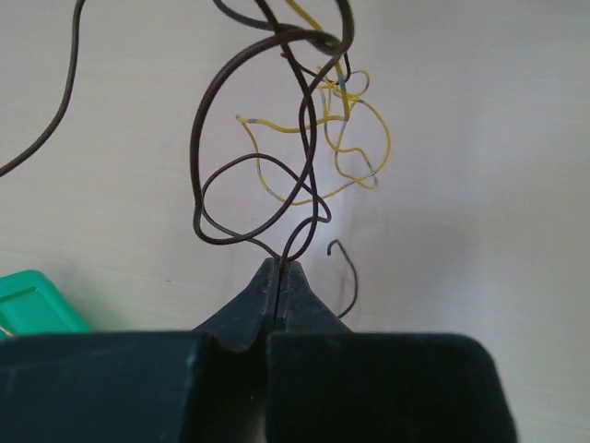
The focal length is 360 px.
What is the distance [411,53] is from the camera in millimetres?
264

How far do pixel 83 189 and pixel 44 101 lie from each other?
96mm

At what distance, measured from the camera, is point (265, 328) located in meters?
0.079

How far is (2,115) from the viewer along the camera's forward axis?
298 millimetres

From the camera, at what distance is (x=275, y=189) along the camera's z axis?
0.809 ft

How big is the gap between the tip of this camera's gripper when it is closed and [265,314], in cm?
6.2

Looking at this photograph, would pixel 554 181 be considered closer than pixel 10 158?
Yes

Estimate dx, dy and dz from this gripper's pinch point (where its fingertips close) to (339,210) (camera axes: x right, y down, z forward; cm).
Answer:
(3.3, -2.6, 8.7)

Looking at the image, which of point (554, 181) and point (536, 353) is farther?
point (554, 181)

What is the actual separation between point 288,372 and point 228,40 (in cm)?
31.1

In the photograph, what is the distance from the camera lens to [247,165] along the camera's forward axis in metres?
0.255

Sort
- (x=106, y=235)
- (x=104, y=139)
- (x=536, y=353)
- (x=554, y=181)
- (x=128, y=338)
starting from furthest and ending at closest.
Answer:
1. (x=104, y=139)
2. (x=106, y=235)
3. (x=554, y=181)
4. (x=536, y=353)
5. (x=128, y=338)

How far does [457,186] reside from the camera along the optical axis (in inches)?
9.09

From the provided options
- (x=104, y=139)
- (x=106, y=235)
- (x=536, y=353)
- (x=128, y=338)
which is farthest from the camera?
(x=104, y=139)

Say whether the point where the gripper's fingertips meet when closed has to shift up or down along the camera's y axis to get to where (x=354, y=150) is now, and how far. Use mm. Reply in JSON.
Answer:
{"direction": "up", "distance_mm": 68}

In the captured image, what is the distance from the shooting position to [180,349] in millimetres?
33

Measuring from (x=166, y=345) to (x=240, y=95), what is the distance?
26.6cm

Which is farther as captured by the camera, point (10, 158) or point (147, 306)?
point (10, 158)

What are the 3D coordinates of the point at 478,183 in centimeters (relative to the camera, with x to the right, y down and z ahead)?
(11.6, -2.8, 23.0)

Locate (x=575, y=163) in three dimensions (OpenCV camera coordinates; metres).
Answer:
(0.176, -0.040, 0.225)

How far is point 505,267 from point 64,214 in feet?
0.989

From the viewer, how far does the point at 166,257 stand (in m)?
0.243

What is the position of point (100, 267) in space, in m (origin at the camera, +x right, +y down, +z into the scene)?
(-0.136, 0.028, 0.247)

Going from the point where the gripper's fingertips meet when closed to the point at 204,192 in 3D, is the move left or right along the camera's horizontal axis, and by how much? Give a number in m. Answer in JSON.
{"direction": "left", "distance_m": 0.059}

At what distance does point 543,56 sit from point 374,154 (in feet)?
0.455

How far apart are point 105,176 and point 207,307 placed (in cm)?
13.0

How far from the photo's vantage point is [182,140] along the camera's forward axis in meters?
0.268
